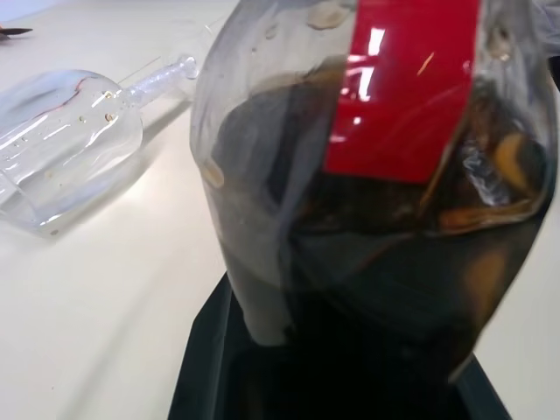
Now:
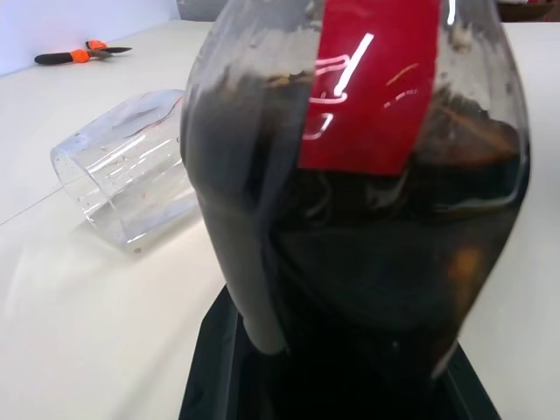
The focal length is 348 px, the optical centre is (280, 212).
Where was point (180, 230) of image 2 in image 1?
[97, 208]
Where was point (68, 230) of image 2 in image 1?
out of view
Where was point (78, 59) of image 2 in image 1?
out of view
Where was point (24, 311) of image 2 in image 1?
out of view
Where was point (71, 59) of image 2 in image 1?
out of view
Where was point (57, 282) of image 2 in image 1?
out of view
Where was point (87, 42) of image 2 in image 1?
out of view
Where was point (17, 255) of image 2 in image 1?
out of view
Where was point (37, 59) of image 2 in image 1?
out of view
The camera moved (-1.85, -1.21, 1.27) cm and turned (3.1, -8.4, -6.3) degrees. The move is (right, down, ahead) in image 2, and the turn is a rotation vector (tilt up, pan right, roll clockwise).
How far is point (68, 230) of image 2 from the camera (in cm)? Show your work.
Same point in image 1: out of view, so can't triangulate
Depth ≈ 21.9 cm
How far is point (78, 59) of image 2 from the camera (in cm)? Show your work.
Same point in image 1: out of view, so can't triangulate
Depth ≈ 55.6 cm
